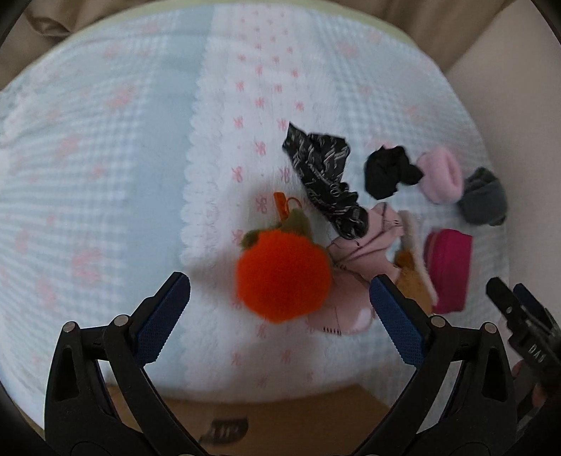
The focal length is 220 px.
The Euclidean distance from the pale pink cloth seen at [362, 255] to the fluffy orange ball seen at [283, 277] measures 3.5 inches.
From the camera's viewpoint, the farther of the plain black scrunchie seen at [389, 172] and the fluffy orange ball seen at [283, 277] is the plain black scrunchie.
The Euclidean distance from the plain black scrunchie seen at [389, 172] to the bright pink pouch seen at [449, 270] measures 5.4 inches.
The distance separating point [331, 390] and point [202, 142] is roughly 12.3 inches.
